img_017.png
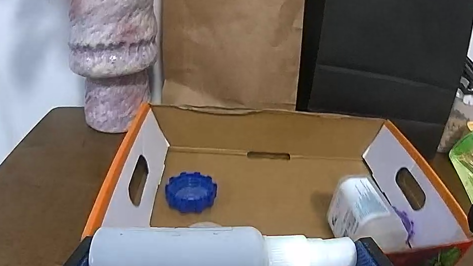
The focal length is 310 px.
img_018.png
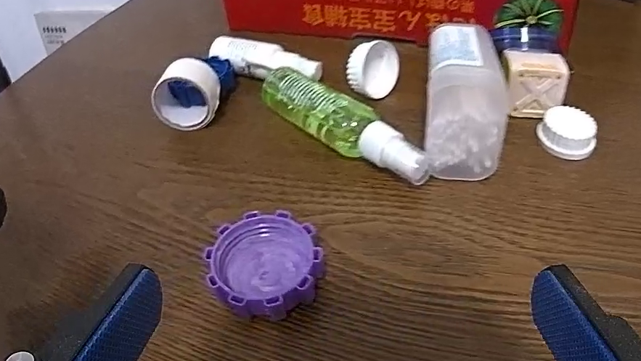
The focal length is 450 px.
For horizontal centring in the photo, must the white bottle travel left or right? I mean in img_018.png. Left.
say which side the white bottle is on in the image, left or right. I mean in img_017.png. Left.
